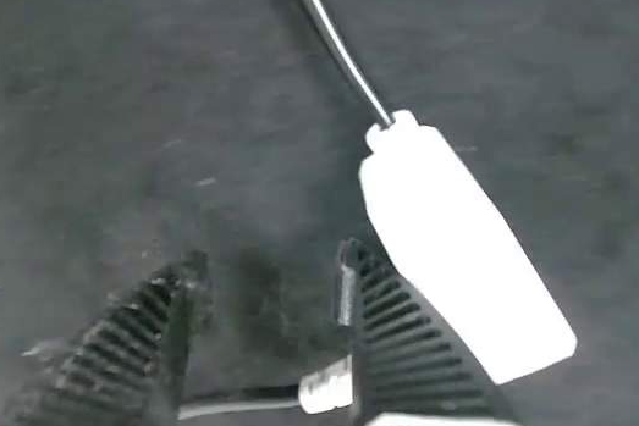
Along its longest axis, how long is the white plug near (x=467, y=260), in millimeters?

Around 63mm.

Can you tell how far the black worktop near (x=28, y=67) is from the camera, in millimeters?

Around 129mm.

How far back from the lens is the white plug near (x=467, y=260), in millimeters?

Around 114mm.

